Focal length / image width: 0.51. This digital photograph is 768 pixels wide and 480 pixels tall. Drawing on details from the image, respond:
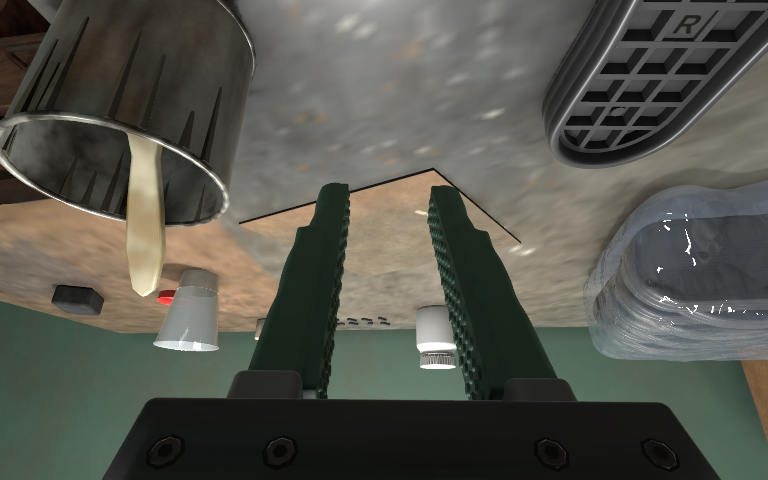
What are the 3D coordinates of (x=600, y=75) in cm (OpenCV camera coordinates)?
(11.3, -8.6, 21.2)

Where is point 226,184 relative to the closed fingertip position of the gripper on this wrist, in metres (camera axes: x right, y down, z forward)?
(-0.076, -0.011, 0.022)

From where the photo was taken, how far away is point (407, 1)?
197 mm

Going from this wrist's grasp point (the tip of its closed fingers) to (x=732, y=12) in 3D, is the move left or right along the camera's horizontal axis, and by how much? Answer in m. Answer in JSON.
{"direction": "right", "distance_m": 0.159}

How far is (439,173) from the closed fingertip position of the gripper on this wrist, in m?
0.174

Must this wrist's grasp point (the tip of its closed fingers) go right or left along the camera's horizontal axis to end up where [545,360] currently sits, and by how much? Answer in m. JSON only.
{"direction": "right", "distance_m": 0.031}

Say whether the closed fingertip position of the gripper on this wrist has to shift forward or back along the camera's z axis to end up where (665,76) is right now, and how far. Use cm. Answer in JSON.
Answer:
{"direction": "forward", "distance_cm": 4.5}

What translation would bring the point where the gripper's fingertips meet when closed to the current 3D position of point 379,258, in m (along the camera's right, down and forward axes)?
(-0.008, 0.038, 0.335)

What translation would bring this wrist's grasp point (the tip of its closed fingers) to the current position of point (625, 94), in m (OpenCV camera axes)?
(0.134, -0.067, 0.061)

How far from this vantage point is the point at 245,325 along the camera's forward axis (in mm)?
893

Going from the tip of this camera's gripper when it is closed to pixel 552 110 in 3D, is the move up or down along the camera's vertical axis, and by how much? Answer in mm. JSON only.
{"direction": "up", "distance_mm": 60}

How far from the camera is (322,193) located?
0.153 m

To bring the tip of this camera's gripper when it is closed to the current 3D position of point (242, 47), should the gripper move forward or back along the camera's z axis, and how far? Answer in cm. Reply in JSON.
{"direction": "forward", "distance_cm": 4.1}

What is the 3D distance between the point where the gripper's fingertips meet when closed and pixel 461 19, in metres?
0.110

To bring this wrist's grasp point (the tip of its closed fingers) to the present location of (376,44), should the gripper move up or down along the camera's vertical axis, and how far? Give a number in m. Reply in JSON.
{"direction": "up", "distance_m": 0.091}

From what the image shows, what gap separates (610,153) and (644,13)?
9.7cm

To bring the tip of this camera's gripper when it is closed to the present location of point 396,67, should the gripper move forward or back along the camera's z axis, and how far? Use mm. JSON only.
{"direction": "forward", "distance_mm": 66}

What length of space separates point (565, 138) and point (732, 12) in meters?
0.093

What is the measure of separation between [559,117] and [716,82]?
77mm

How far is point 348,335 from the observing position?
0.955 meters
